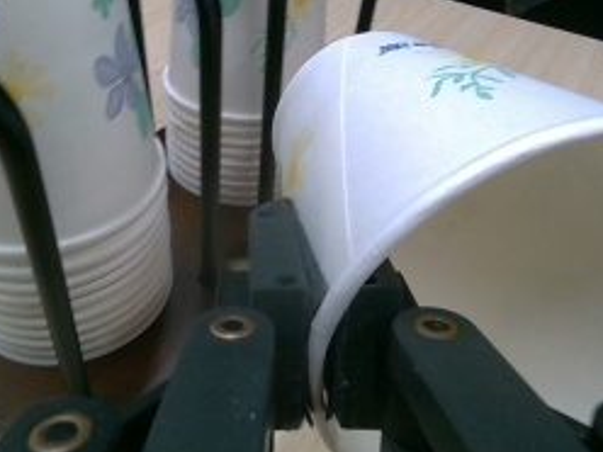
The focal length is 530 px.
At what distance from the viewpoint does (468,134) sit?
6.7 centimetres

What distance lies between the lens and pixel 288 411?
74mm

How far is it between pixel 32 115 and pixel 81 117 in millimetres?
11

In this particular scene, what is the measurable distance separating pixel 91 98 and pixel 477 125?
0.300ft

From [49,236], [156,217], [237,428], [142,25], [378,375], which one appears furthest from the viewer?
[142,25]

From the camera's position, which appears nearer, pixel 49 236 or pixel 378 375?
pixel 378 375

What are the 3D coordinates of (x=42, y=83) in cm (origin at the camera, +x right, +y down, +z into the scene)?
(-5.7, -3.2, 11.1)

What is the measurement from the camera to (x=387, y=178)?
72 mm

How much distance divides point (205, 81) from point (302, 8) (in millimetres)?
65

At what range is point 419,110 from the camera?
0.077 meters

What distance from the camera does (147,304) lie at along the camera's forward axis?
176 mm

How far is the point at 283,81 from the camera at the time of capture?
0.660ft

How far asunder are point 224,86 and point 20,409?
130 mm

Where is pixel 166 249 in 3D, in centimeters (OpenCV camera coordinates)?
(-4.7, 0.8, 18.2)

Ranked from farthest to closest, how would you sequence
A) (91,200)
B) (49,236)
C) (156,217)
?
(156,217) → (91,200) → (49,236)

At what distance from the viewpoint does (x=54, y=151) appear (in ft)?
0.396

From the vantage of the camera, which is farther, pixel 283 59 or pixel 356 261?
pixel 283 59

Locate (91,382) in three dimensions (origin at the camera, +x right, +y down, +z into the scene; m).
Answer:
(-0.067, 0.050, 0.164)

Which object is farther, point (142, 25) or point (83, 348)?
point (142, 25)

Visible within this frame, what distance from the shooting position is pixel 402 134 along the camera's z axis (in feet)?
0.247

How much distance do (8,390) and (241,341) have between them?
0.133 m

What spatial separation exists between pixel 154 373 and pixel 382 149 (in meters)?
0.126

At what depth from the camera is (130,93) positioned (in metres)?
0.134
